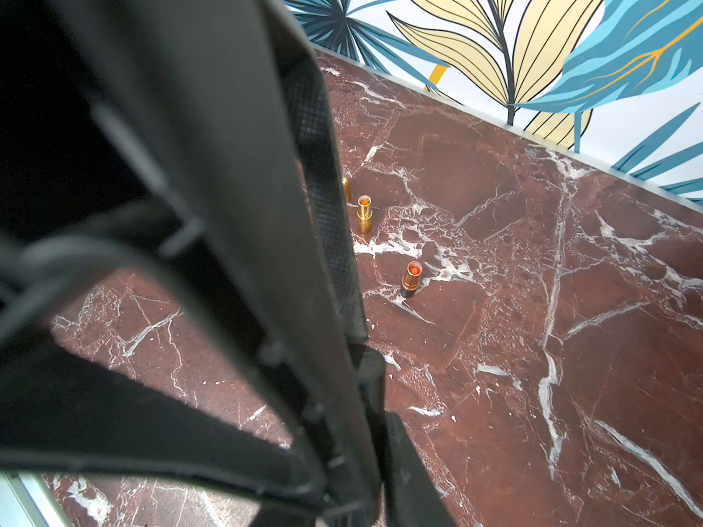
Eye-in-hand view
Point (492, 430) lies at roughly 12.3 in from the camera.
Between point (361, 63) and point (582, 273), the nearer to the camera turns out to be point (582, 273).
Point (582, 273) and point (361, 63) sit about 20.9 in from each other.
